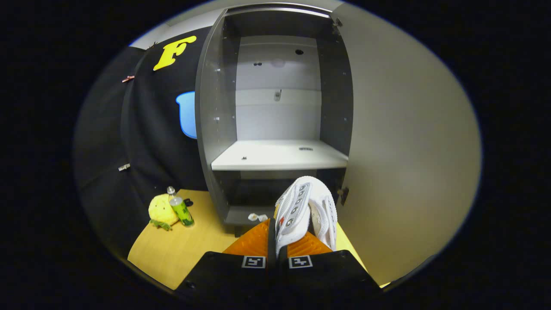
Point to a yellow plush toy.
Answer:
(162, 211)

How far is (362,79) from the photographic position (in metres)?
0.224

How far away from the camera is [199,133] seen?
259mm

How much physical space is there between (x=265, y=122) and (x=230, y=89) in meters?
0.200

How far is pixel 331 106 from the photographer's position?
0.425 m

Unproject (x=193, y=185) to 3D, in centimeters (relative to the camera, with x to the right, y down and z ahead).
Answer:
(-52.0, 17.5, 73.4)

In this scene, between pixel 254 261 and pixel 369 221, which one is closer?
pixel 254 261

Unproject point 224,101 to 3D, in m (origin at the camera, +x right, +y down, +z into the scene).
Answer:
(-0.167, -0.206, 0.373)

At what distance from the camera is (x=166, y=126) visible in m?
0.580

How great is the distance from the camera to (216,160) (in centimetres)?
32.6

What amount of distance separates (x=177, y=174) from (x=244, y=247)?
0.844 m

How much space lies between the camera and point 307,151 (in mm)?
410

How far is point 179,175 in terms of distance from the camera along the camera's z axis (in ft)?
2.280

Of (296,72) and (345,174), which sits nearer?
(345,174)

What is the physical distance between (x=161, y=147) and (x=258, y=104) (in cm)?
63.8

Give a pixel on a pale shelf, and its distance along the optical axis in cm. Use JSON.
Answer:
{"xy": [279, 156], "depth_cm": 36.0}

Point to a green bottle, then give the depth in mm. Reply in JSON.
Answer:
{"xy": [181, 210], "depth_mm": 391}

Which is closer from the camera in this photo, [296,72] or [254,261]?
[254,261]

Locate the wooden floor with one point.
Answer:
(180, 249)

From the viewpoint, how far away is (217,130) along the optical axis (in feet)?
1.119

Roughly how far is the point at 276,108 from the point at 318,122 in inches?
7.24

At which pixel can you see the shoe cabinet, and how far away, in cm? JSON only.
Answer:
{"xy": [215, 128], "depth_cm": 32.9}
